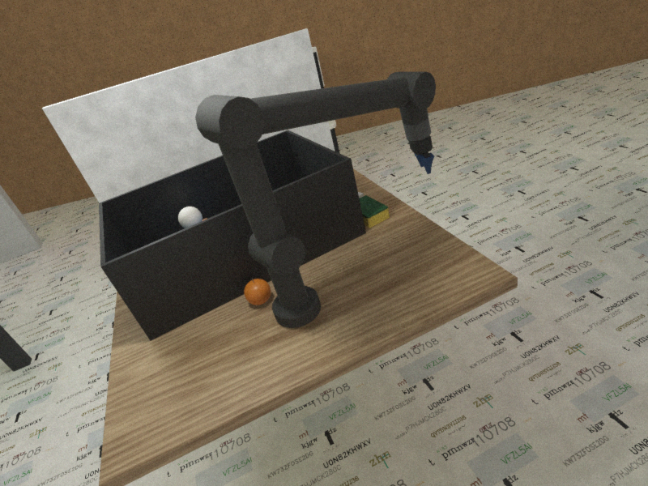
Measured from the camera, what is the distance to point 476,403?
4.126 ft

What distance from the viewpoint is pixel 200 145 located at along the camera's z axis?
1.418m

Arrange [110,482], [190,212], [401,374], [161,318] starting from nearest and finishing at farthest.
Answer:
1. [110,482]
2. [161,318]
3. [190,212]
4. [401,374]

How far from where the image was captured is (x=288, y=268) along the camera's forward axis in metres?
0.780

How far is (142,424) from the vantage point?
2.415 feet

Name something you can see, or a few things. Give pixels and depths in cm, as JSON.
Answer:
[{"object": "ball", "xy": [189, 216], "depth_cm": 113.2}, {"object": "sponge", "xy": [373, 211], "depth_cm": 110.6}]

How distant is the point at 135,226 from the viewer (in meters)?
1.188

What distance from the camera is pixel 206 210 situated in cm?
126.8

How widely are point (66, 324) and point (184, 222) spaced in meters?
1.483

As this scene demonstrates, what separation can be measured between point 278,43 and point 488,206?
54.61 inches

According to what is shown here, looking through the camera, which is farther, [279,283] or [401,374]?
[401,374]

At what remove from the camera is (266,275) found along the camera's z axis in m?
1.002

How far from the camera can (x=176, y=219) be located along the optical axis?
4.056 feet

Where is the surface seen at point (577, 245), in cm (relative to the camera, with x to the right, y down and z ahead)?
(110.2, 1.2, 174.4)

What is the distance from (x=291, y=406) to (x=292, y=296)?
2.413 feet

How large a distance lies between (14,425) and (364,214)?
5.491 feet

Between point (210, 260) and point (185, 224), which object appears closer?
point (210, 260)

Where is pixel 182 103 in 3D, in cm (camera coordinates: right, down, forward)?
(-47.2, -46.7, 133.7)
